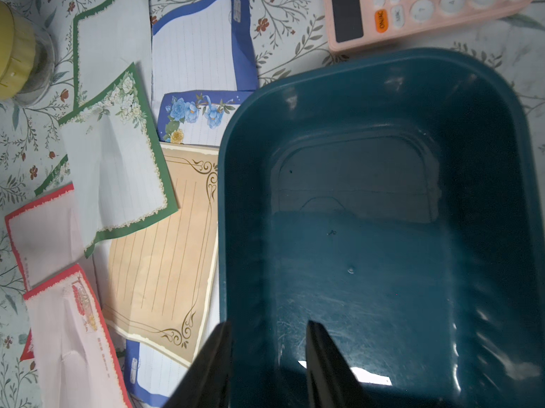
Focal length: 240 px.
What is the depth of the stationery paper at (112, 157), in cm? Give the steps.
Physical size ≈ 16.7 cm
Edges: (97, 94), (131, 232)
Size in pixels = sqrt((131 - 97)^2 + (232 - 94)^2) = 142 px
Depth = focal length * physical size / size in pixels = 240 * 16.7 / 142 = 28.2 cm
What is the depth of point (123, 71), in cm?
27.6
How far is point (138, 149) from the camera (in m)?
0.258
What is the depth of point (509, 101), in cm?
11.5
